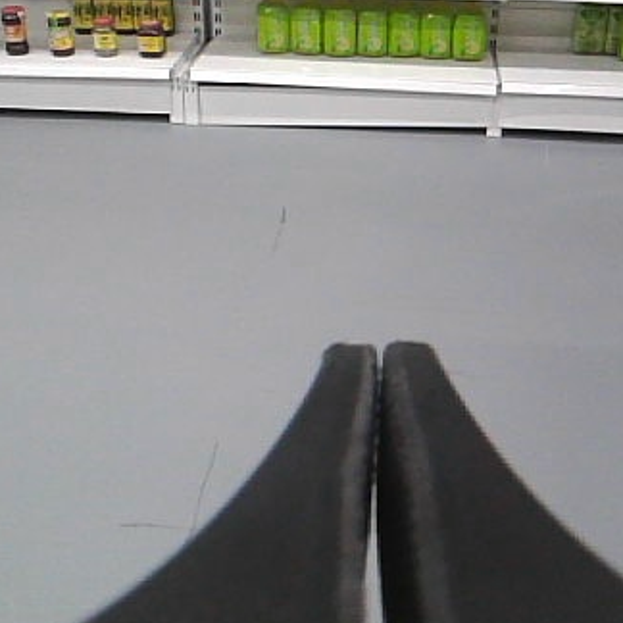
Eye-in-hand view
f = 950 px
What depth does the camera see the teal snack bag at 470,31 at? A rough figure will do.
Approx. 113 in.
